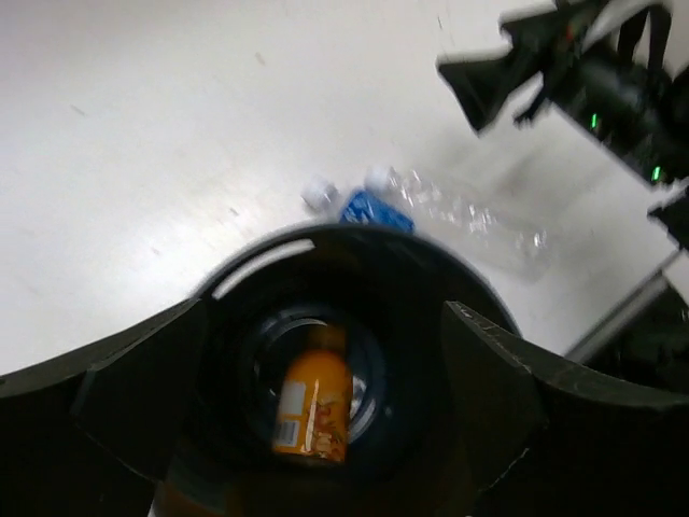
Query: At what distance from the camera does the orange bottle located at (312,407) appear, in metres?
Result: 0.334 metres from the camera.
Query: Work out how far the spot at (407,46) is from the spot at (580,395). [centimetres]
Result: Approximately 54.3 centimetres.
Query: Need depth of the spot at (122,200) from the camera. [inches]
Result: Roughly 17.4 inches from the viewpoint.
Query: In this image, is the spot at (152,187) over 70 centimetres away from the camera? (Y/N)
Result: N
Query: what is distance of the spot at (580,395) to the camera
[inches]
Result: The camera is 2.6 inches from the spot at (580,395).
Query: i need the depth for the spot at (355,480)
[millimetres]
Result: Somewhere near 347 millimetres.
